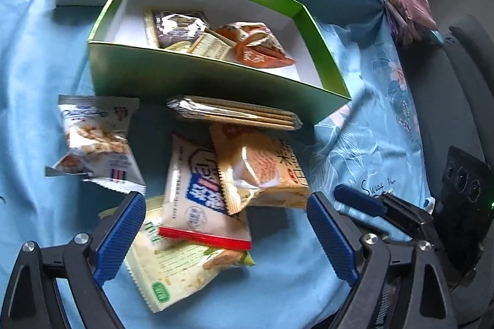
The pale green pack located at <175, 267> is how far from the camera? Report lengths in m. About 0.121 m.
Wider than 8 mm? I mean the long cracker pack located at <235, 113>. Yes.
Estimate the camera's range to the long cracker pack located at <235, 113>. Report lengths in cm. About 16.4 cm.
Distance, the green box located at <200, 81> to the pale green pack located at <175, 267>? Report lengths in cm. About 14.3 cm.
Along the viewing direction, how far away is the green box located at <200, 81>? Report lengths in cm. About 17.3 cm.
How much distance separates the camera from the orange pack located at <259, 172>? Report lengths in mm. About 163 mm.
